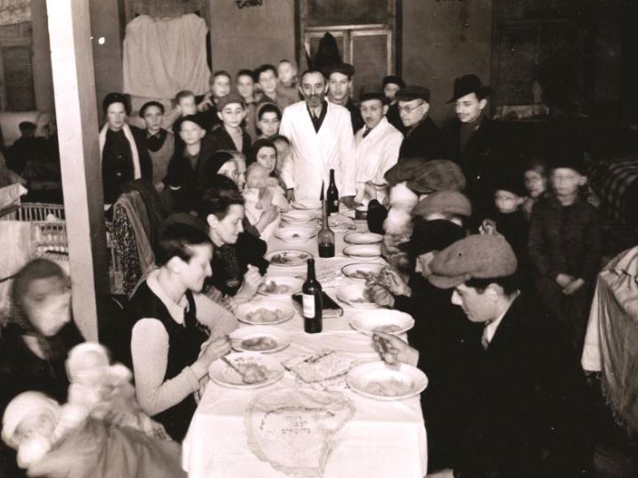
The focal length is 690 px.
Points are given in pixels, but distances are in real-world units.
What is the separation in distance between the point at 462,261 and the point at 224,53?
27.2 feet

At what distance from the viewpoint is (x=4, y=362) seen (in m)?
2.35

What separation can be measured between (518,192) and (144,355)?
10.0ft

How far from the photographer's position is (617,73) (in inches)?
373

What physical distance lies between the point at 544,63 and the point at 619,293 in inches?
247

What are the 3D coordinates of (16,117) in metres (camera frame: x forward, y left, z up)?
(10.50, 4.65, 1.86)

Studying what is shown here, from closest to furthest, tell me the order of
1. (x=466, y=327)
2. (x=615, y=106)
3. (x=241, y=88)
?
(x=466, y=327), (x=241, y=88), (x=615, y=106)

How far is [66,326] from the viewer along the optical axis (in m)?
2.62

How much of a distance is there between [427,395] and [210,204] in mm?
1350

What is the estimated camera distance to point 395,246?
4.07m

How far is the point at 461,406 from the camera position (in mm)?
2702

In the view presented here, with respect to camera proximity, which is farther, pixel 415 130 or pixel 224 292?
pixel 415 130

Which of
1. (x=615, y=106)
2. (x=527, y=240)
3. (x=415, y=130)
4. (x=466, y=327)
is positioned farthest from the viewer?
(x=615, y=106)

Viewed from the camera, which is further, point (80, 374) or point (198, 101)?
point (198, 101)

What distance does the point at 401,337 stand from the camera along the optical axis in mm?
2953

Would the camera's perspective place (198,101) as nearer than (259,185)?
No

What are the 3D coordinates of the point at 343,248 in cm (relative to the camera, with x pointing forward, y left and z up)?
(432, -15, -6)

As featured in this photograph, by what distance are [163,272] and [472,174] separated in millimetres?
3194

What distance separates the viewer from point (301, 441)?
2171mm

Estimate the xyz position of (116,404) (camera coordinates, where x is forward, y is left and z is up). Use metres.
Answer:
(2.51, 0.74, -0.61)

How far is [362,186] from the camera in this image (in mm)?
6351

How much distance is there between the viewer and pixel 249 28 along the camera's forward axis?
387 inches

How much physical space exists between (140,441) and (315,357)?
73 centimetres
